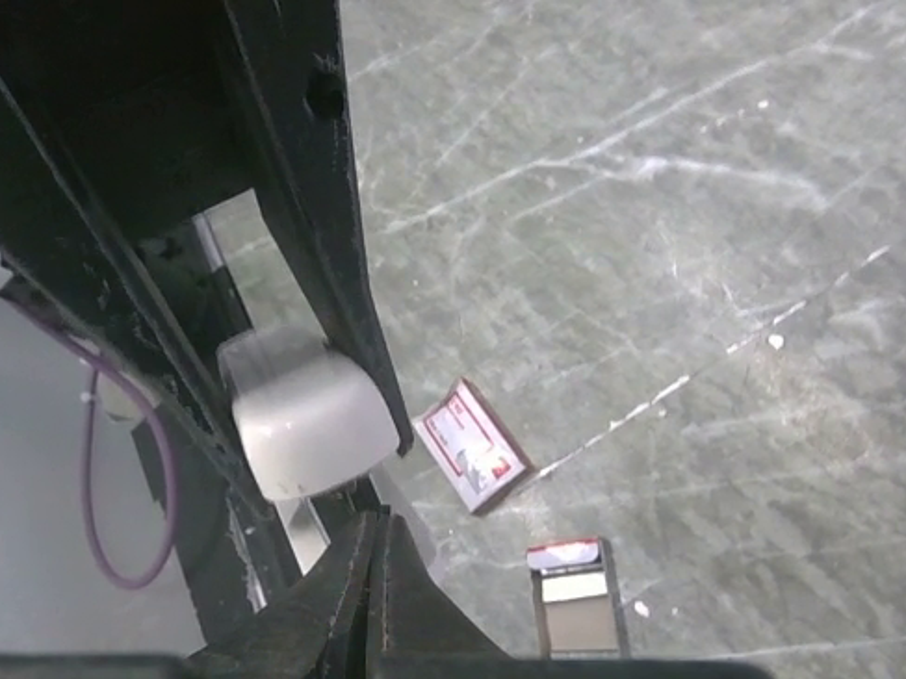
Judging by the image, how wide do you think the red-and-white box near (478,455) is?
Around 41 millimeters
